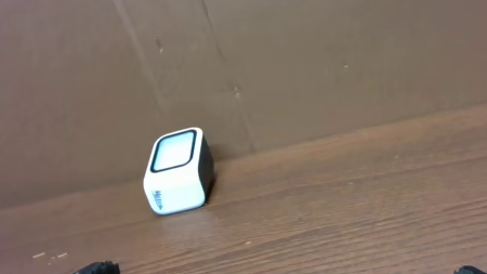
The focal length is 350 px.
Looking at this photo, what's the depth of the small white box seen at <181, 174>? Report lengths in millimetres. 523 mm
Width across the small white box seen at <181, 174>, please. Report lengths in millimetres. 111 mm
